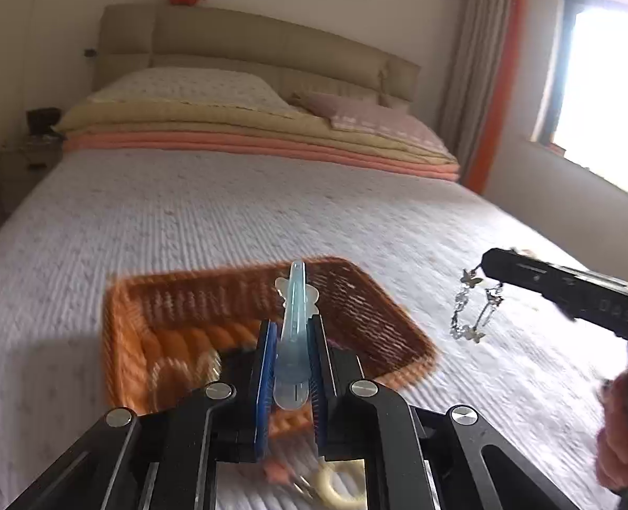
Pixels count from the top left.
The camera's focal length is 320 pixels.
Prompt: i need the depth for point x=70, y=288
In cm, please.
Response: Roughly 31.4 cm from the viewpoint.

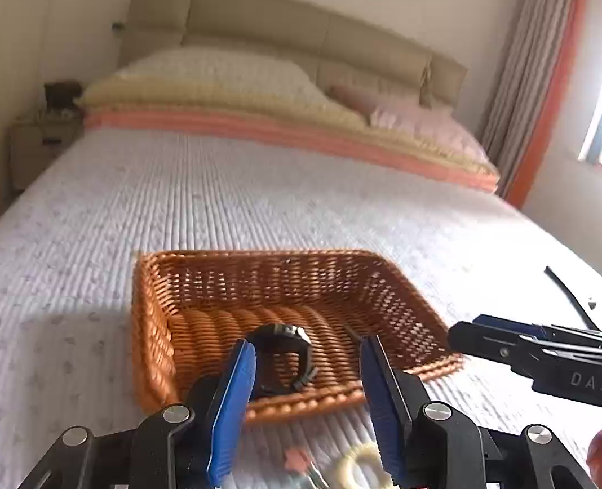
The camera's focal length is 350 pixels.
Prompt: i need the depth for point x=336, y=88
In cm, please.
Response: Roughly 146.2 cm from the viewpoint.

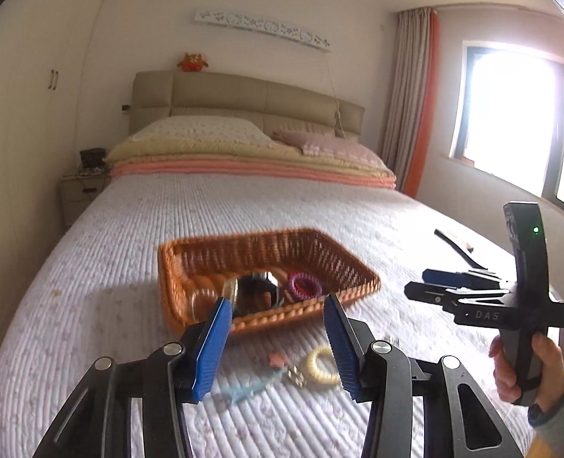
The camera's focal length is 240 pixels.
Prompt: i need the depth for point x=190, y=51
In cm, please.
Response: Roughly 135.3 cm from the viewpoint.

